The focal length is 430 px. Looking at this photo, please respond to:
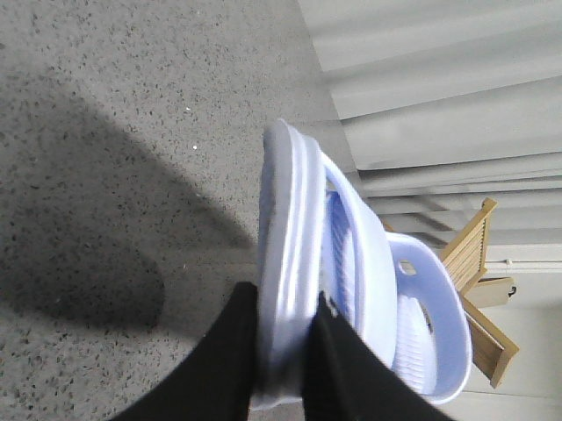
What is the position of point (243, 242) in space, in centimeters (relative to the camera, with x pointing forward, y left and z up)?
(38.4, 3.4, -4.4)

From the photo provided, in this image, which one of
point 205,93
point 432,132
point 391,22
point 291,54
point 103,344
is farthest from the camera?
point 432,132

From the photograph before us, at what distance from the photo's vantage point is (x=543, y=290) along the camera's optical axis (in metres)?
1.454

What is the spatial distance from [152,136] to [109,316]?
0.108 meters

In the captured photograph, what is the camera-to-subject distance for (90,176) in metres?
0.219

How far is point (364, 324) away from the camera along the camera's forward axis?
144 mm

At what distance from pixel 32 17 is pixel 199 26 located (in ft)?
0.508

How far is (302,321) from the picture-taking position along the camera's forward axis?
0.095 m

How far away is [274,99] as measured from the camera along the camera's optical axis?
476 mm

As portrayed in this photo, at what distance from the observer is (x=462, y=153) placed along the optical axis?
874mm

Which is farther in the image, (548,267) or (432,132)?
(548,267)

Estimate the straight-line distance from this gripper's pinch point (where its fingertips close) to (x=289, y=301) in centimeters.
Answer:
2.4

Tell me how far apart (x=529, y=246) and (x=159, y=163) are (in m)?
1.209

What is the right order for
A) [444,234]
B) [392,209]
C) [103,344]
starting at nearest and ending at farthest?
[103,344]
[392,209]
[444,234]

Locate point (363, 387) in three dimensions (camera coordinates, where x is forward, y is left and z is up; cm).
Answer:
(7.0, -1.3, -3.1)

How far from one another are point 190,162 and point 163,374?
139 mm

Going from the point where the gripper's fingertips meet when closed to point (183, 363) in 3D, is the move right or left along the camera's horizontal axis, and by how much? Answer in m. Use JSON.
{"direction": "left", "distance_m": 0.017}

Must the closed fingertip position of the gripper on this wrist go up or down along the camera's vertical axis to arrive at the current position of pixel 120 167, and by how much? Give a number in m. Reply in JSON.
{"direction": "up", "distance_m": 0.047}

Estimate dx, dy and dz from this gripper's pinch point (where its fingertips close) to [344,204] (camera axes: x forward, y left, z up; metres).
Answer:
(0.041, -0.023, 0.029)

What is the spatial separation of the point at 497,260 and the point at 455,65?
0.830 m

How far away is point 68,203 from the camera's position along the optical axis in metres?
0.206

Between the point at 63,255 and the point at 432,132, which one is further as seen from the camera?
the point at 432,132

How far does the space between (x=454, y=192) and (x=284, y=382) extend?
1.014m

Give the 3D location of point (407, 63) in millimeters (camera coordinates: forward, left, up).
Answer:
(681, -198, 203)

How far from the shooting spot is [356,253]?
0.153 m

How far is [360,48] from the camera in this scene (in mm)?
644
